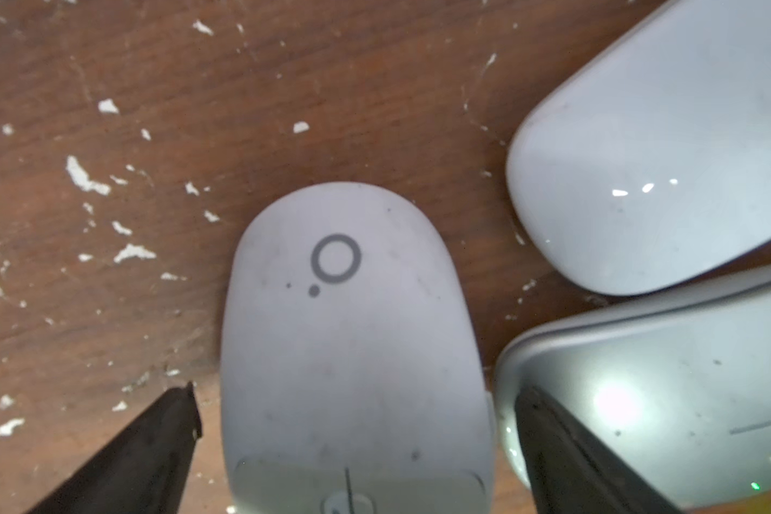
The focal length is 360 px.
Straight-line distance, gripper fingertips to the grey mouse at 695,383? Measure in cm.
8.9

